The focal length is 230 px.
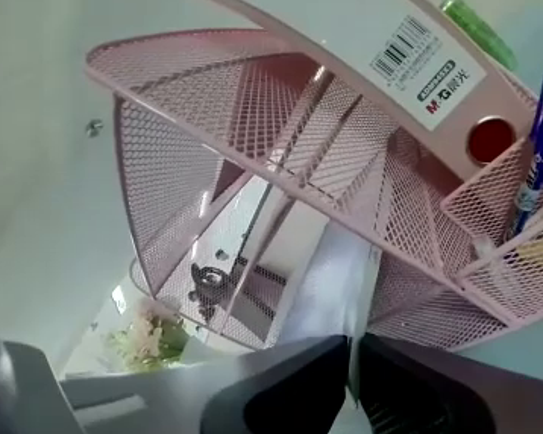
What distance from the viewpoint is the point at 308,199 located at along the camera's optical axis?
3.15 inches

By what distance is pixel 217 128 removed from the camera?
8.6 centimetres

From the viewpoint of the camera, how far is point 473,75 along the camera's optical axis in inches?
2.83

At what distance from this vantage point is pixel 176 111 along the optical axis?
8.5 cm

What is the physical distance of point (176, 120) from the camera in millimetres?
81

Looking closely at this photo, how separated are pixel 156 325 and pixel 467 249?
42.8 centimetres

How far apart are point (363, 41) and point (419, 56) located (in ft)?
0.09

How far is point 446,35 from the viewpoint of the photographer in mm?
70

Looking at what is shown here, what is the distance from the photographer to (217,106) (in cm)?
9.6

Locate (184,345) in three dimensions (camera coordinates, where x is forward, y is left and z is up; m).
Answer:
(0.390, 0.165, -0.218)

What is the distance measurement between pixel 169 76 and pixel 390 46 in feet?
0.34

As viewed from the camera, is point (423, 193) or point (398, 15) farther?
point (423, 193)

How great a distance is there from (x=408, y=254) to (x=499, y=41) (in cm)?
37.8

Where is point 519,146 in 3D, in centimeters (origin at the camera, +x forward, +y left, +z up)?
(7.0, -12.3, 4.0)

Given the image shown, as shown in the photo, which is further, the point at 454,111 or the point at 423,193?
the point at 423,193

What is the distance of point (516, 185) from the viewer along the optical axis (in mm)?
80

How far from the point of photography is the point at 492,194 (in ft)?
0.30

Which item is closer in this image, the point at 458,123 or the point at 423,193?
the point at 458,123

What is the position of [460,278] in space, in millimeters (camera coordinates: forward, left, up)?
(75, -81, -28)

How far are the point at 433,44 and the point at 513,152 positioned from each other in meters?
0.07

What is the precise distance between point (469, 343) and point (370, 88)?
18.2 cm
